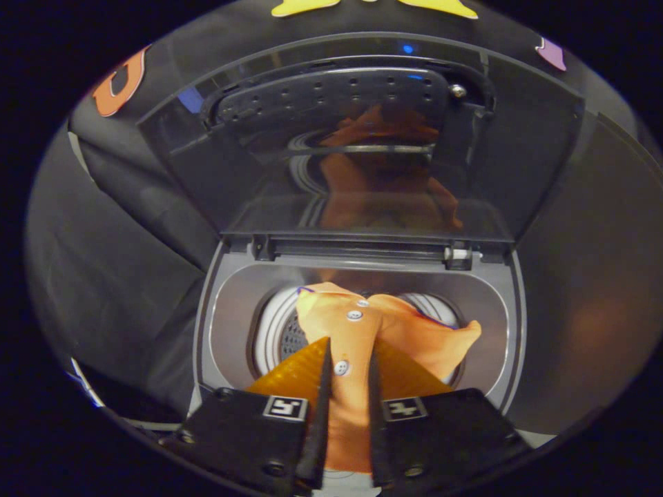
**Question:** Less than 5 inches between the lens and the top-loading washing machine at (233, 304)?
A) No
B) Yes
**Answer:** A)

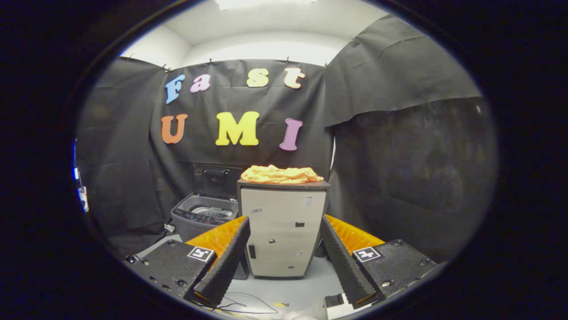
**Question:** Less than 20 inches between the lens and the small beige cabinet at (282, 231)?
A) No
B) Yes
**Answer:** A)

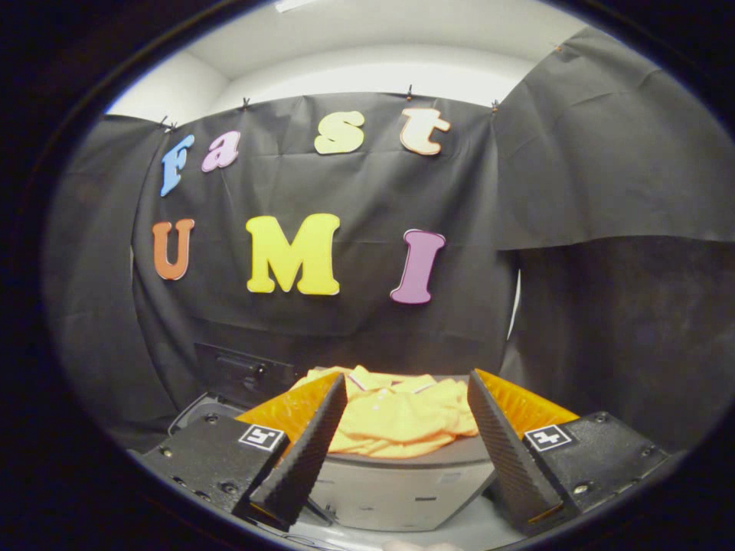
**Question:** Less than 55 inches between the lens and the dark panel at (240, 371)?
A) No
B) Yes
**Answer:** B)

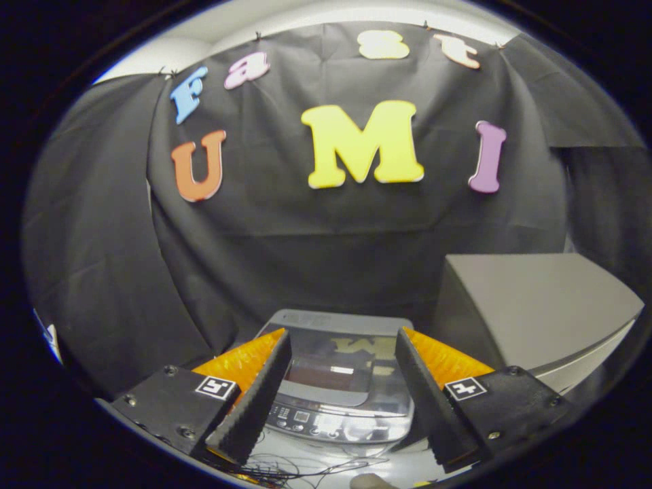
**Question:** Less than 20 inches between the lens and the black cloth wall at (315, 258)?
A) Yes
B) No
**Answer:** B)

